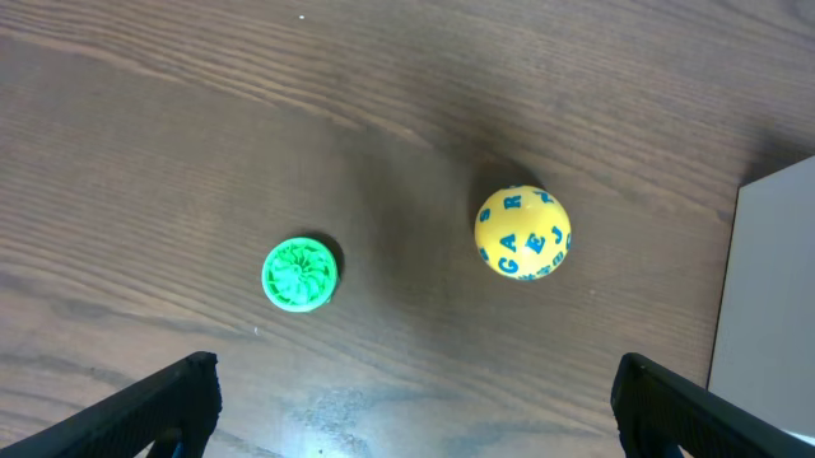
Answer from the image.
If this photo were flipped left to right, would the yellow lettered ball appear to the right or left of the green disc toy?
Left
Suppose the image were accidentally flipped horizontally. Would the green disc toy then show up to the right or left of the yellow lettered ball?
Right
